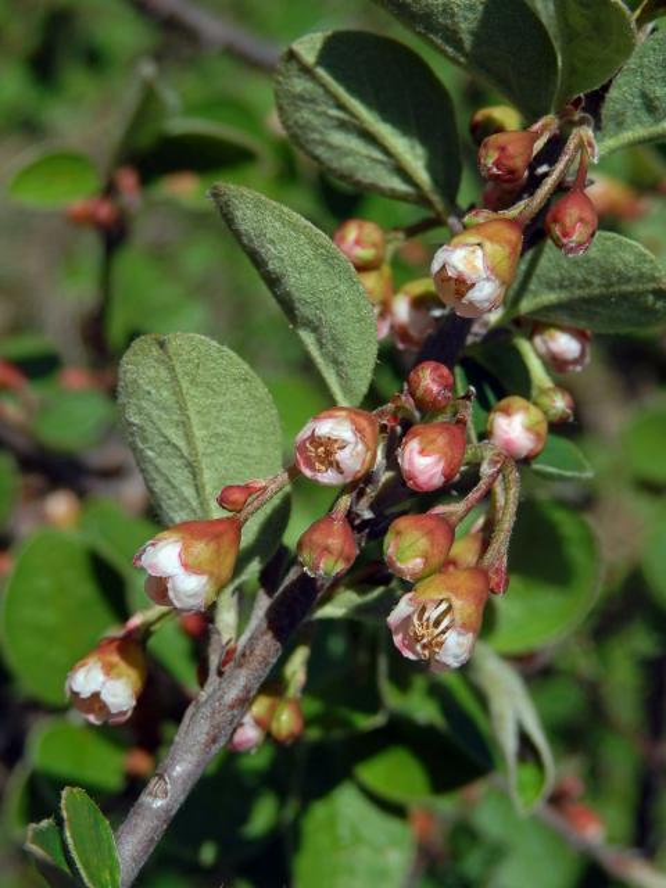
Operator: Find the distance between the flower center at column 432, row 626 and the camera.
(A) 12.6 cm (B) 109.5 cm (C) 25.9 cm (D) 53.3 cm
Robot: A
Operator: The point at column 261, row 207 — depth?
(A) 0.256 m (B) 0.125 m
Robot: B
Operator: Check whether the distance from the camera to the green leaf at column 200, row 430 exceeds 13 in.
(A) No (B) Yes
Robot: A
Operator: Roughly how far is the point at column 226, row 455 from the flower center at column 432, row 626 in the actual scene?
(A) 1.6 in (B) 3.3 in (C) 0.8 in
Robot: C
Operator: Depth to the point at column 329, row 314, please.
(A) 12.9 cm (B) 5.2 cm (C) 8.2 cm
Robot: A
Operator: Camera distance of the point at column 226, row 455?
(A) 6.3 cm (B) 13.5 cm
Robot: B
